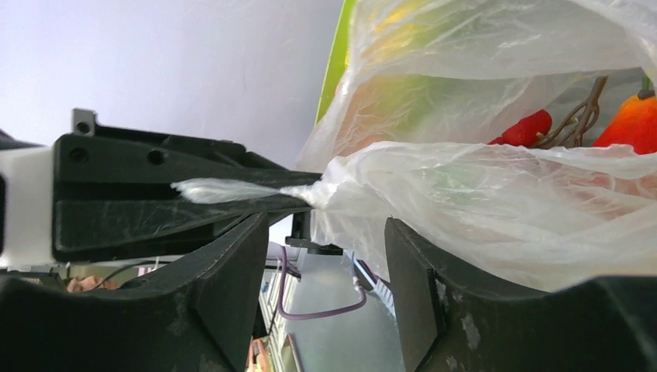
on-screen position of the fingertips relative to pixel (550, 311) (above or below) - above
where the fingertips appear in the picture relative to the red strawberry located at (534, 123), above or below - below
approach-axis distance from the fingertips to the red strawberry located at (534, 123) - 162 mm
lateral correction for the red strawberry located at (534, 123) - right
